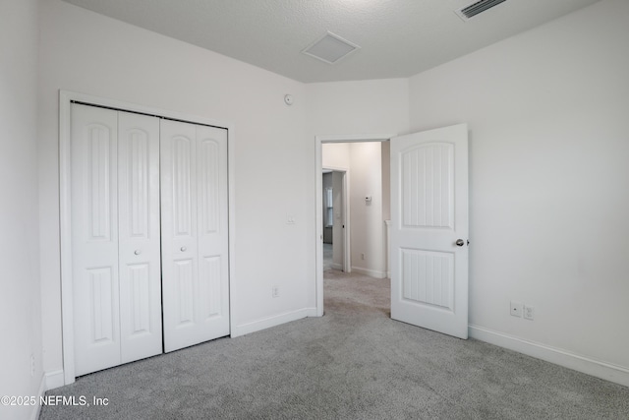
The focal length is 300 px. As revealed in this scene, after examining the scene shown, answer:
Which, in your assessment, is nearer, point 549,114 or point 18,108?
point 18,108

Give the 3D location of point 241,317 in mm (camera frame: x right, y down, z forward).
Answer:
(-723, 1058, 2945)

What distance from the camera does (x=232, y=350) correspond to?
259cm

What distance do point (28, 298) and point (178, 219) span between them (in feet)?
3.58

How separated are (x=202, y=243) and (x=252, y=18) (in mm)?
1909

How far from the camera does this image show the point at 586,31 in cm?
221

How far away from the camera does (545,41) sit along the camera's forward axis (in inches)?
94.1

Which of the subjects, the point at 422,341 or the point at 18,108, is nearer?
the point at 18,108

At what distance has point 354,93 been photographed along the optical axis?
11.2 feet

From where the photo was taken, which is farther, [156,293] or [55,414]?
[156,293]

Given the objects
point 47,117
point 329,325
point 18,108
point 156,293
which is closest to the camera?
point 18,108

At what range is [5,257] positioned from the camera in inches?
51.3

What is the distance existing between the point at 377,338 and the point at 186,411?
1.69 metres

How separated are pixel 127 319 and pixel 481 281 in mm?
3074

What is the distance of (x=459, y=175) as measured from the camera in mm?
2809

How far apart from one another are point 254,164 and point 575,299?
2949 millimetres

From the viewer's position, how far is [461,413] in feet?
5.75

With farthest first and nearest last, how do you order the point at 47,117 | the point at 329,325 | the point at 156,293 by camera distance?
the point at 329,325 → the point at 156,293 → the point at 47,117

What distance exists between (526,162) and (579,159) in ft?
1.12

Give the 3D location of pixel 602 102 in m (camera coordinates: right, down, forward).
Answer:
(2.08, -0.77, 2.15)

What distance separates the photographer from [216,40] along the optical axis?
2.60 metres

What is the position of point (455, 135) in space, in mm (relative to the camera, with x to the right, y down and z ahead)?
(1332, -706, 2818)

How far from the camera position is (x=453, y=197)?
2850 millimetres
